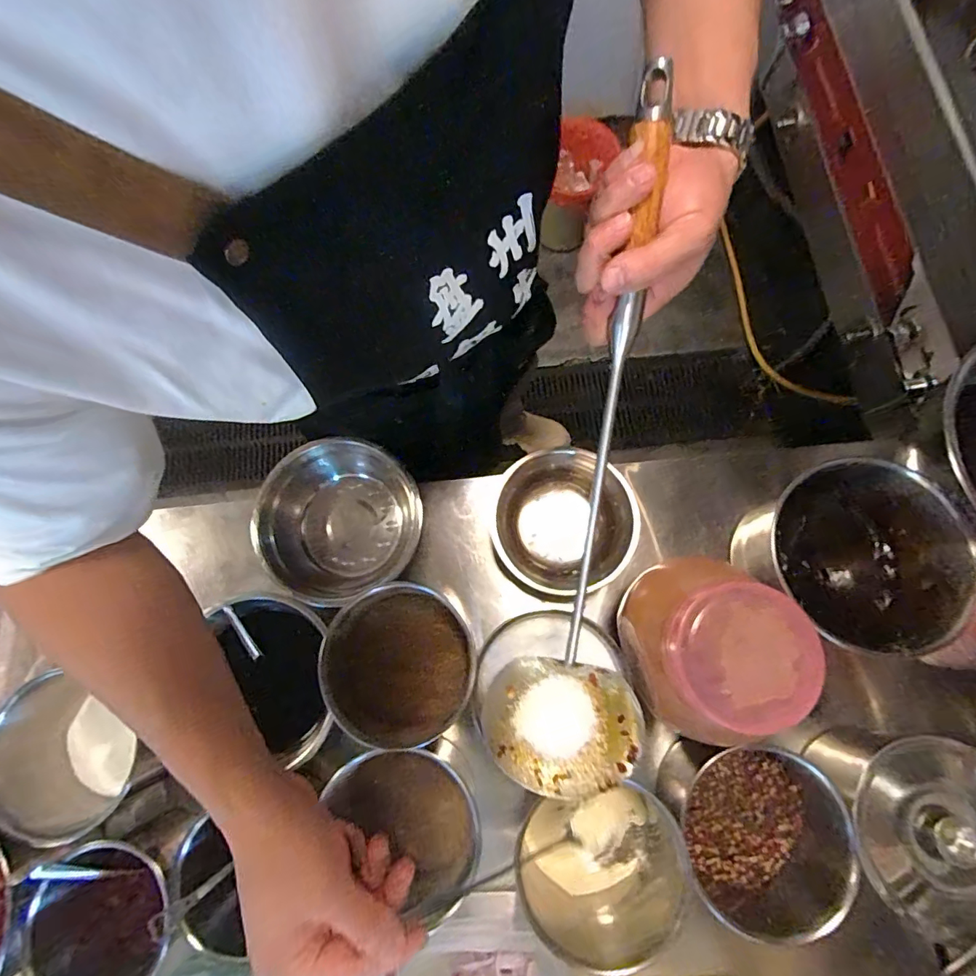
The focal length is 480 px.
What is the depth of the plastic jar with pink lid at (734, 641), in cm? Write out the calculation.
Endpoints: (622, 649), (824, 649)
Actual size ≈ 18.1 cm
Size in pixels = 824 - 622 = 202 px
Distance = focal length * actual size / size in pixels = 480 * 18.1 / 202 = 43.0 cm
